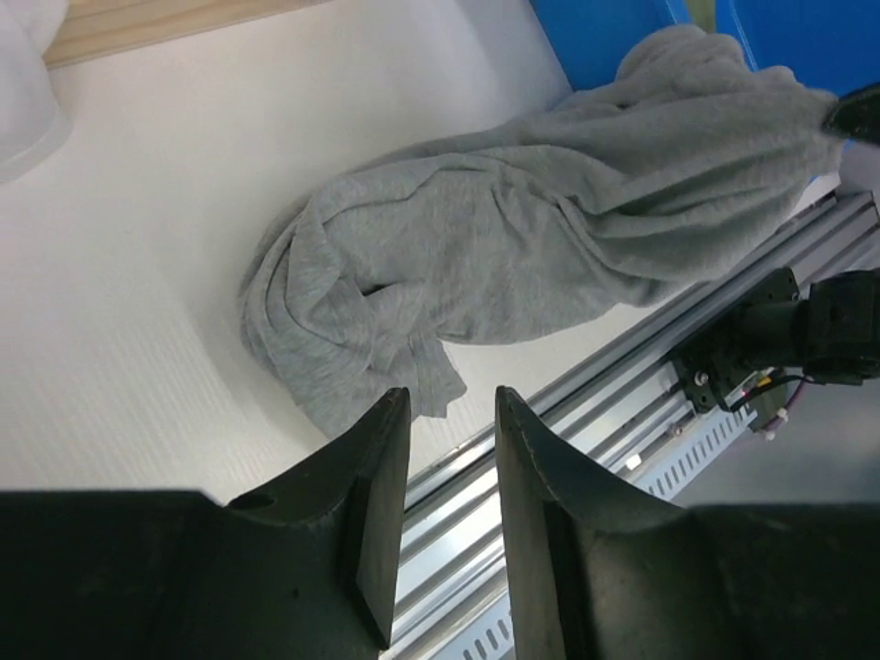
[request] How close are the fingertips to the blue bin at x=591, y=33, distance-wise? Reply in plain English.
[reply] About 359 millimeters from the blue bin at x=591, y=33.
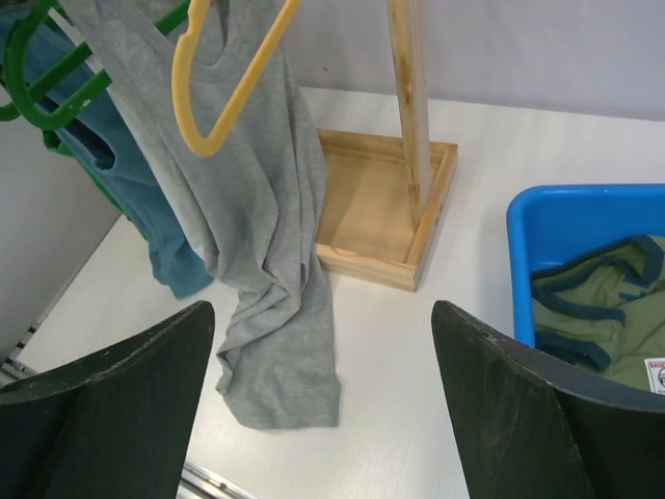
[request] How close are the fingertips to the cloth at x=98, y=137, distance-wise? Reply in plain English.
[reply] About 431 millimeters from the cloth at x=98, y=137.
